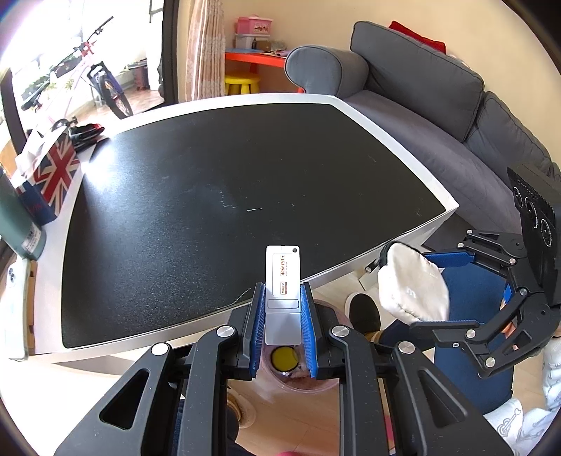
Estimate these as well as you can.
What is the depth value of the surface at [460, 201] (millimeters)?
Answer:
About 581 mm.
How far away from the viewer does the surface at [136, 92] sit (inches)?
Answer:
About 62.4 in.
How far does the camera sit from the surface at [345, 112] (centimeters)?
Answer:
Close to 51.9 cm.
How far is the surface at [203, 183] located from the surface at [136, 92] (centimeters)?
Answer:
It comes to 256.3 cm.
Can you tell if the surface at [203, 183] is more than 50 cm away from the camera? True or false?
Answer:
False.
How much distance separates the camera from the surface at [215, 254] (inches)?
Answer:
Approximately 8.6 in.
